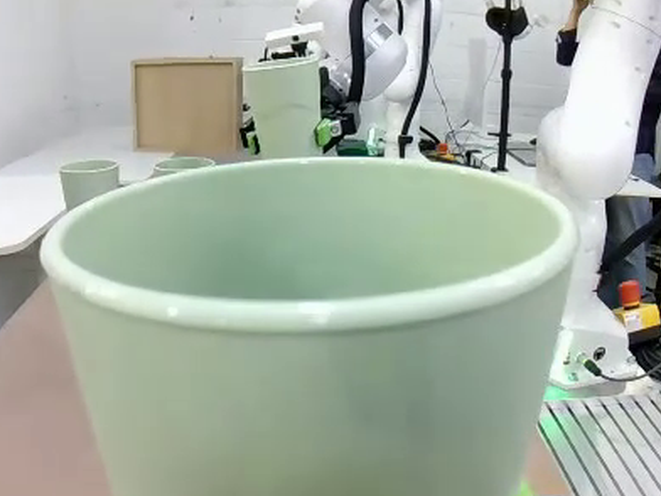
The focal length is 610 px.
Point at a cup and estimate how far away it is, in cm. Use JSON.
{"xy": [86, 179], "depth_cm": 82.4}
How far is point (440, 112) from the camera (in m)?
2.985
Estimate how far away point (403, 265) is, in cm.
11.8
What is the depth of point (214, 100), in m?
2.250
